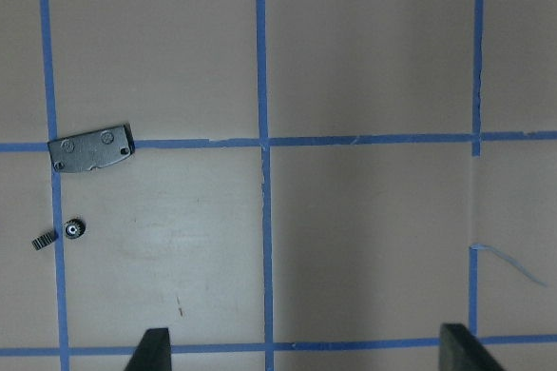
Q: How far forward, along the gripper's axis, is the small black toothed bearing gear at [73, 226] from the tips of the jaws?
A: Roughly 33.3 cm.
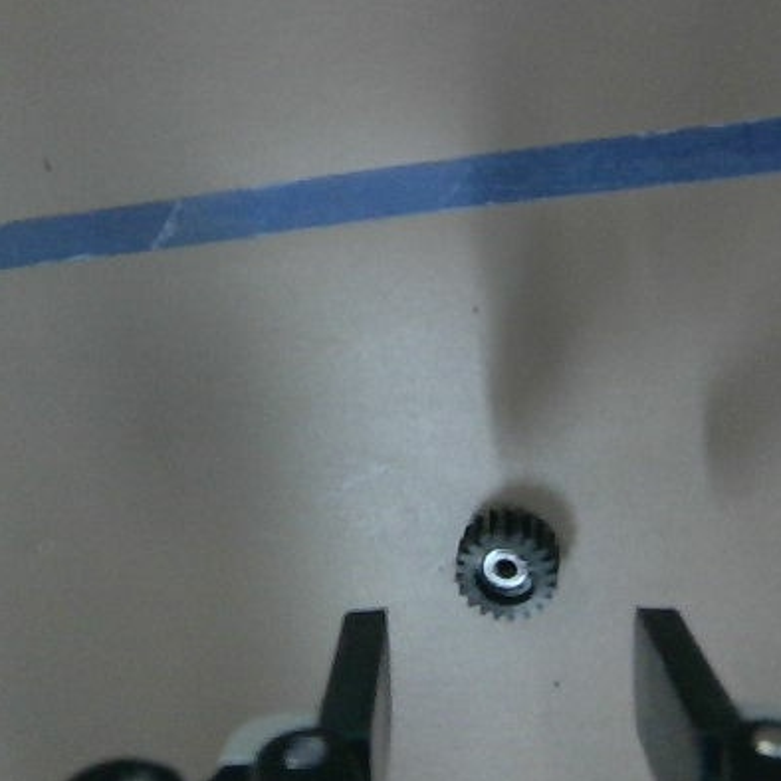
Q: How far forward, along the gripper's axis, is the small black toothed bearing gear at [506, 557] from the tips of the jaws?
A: Roughly 3.7 cm.
